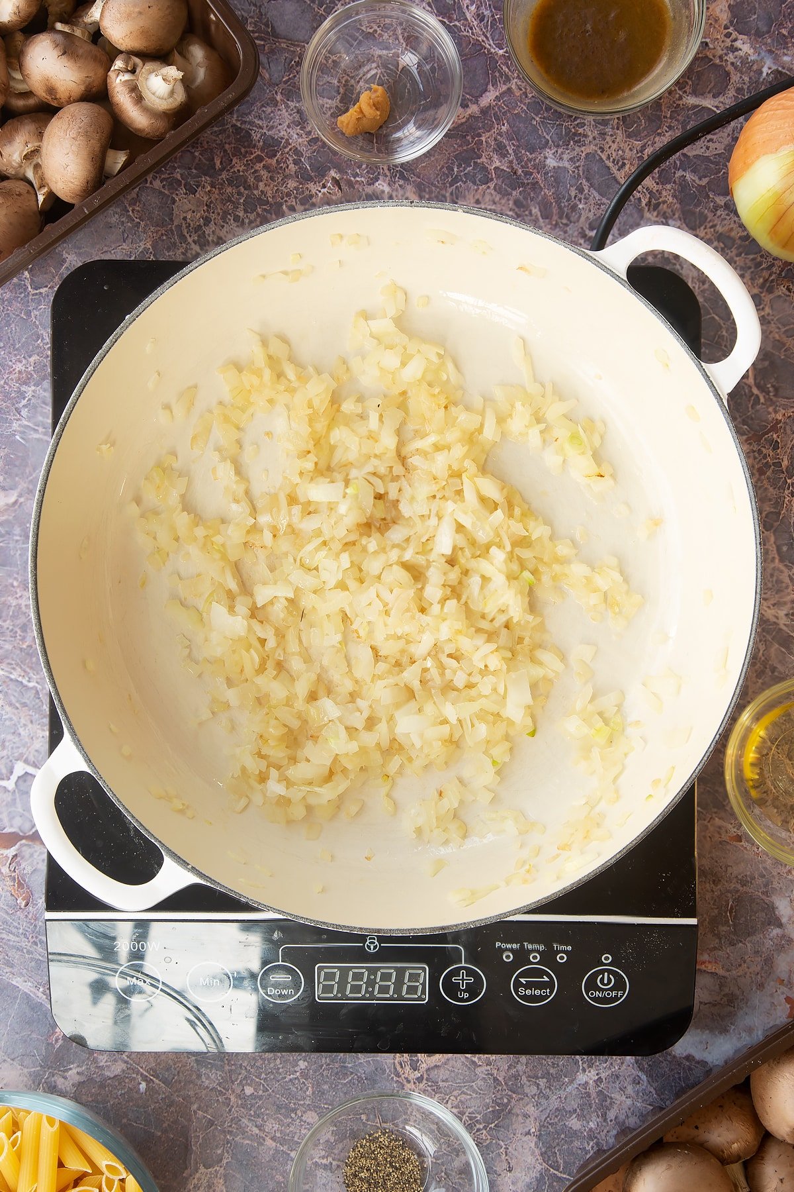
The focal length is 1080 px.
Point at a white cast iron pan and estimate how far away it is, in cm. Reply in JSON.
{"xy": [478, 329], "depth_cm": 49.3}
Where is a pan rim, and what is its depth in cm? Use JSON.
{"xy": [201, 873], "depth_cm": 43.9}
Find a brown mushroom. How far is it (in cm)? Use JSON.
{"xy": [724, 1126], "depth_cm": 48.1}
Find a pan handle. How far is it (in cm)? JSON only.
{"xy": [716, 274], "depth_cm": 42.9}
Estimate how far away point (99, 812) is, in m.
0.481
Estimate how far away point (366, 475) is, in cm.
47.8
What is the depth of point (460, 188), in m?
0.492
